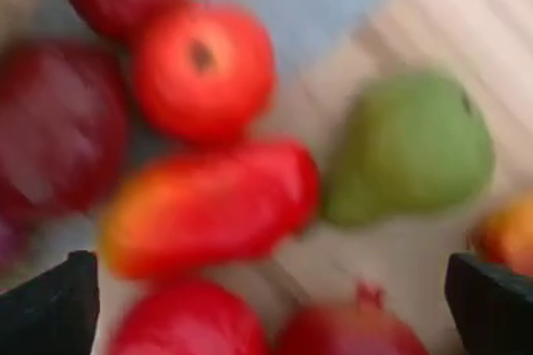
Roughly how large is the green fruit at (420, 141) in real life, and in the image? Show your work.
True span ≈ 7.1 cm
Opposite edges: (334, 156), (487, 130)
Apparent span = √((487 - 334)² + (156 - 130)²) = 155 px
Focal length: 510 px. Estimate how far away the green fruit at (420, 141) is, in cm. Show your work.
Distance = focal length × true span / apparent span = 510 × 7.1 / 155 = 23.4 cm
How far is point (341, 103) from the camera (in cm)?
29.5
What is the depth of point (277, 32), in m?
0.30
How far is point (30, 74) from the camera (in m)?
0.22
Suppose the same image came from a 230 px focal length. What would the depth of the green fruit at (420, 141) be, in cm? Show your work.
Distance = focal length × true span / apparent span = 230 × 7.1 / 155 = 10.5 cm
